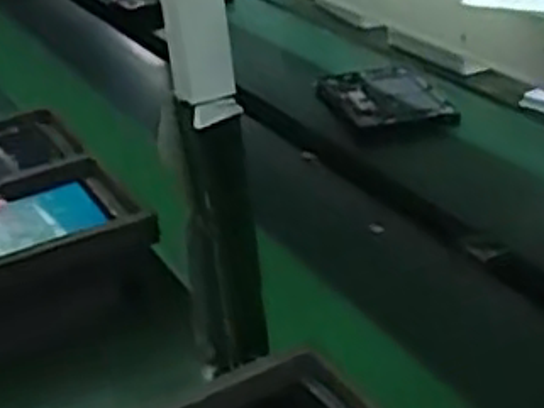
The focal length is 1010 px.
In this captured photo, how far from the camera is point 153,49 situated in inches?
85.39

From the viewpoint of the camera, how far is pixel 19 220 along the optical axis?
46.05 inches

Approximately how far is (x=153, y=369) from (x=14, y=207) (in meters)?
0.284

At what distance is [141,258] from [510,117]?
0.713m

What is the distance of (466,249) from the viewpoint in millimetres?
1195

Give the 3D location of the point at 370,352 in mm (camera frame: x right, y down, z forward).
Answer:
(102, 155, 1045)

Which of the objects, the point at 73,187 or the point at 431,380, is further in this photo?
the point at 73,187

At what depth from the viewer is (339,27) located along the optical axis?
220.5 cm

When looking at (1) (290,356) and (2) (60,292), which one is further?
(2) (60,292)

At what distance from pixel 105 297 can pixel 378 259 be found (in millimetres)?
362

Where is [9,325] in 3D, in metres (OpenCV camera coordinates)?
(-0.275, 0.129, 1.100)

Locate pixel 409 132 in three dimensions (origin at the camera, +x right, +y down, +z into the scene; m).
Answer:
(0.214, -0.111, 1.561)

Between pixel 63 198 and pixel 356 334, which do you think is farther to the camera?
pixel 63 198

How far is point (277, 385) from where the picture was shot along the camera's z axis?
2.715 ft

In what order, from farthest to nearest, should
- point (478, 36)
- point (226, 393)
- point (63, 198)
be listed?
point (63, 198) > point (226, 393) > point (478, 36)

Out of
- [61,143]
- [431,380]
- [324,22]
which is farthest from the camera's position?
[324,22]

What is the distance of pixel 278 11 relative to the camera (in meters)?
2.323

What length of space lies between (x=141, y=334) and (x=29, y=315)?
0.400ft

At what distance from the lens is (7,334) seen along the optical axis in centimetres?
110.4

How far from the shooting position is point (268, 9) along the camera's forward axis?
233.0cm

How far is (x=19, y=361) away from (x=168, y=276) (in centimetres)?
17.7

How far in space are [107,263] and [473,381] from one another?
407mm

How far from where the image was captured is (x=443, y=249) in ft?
4.031
